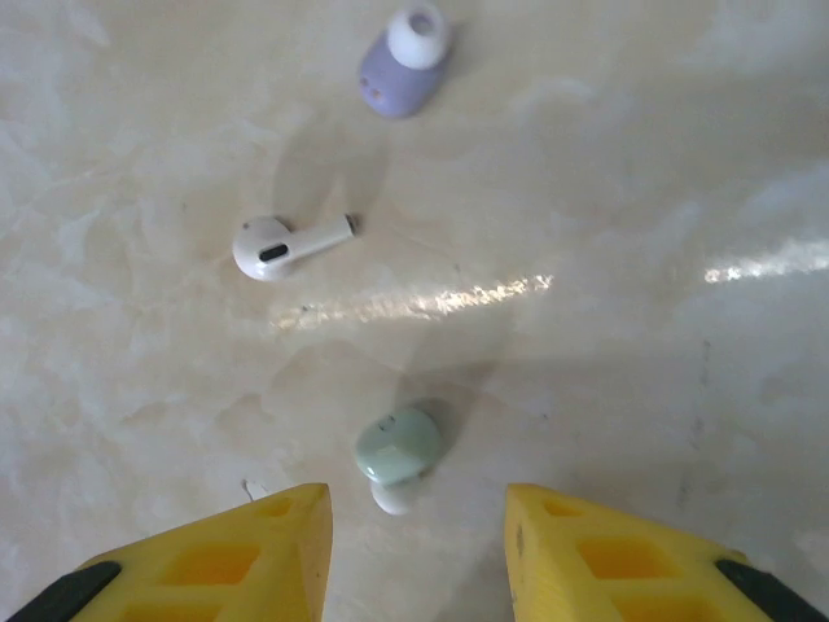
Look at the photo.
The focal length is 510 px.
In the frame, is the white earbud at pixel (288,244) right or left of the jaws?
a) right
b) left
b
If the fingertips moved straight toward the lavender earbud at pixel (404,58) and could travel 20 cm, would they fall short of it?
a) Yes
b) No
b
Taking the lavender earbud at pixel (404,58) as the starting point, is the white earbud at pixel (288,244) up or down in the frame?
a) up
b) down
b
